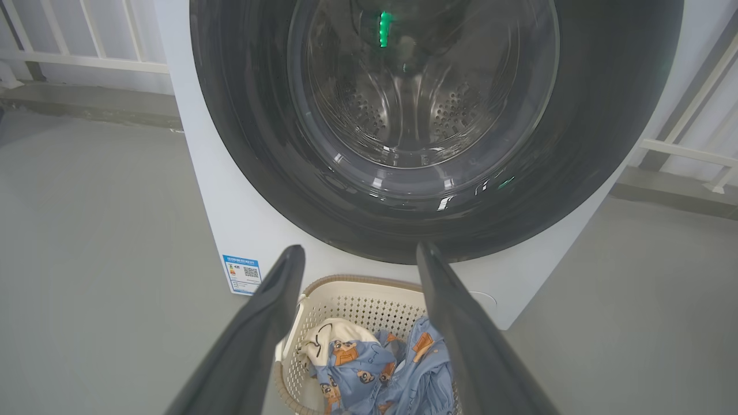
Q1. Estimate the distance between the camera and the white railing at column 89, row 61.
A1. 1017 millimeters

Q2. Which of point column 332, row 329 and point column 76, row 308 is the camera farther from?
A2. Point column 76, row 308

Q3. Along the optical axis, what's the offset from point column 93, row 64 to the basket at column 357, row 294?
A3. -512 millimeters

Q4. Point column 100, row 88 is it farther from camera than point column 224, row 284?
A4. Yes

